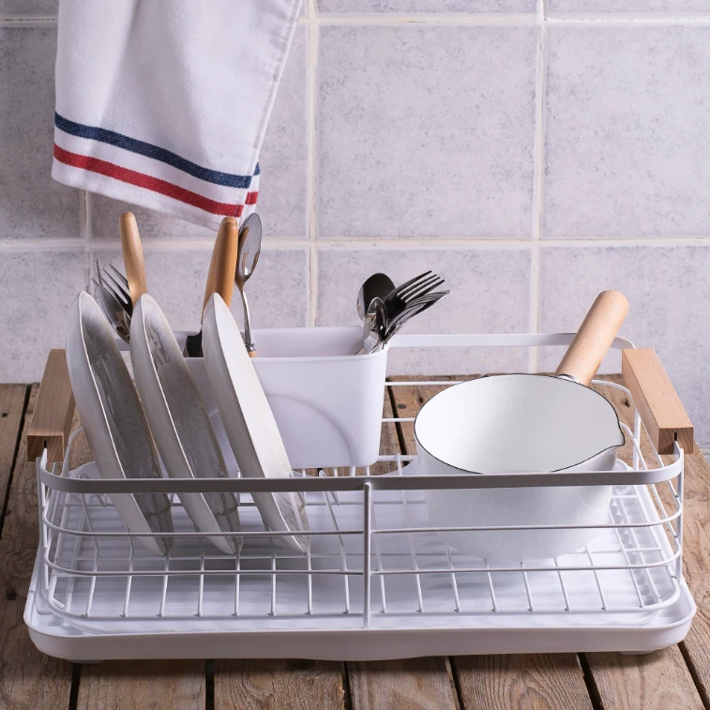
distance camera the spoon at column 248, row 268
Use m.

It's about 1.118 m away.

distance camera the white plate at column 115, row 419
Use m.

It's about 1.010 m away.

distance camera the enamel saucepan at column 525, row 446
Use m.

It's about 1.085 m away.

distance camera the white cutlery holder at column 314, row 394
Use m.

It's about 1.056 m away.

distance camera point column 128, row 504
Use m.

It's about 0.966 m away.

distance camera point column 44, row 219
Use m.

It's about 1.347 m away.

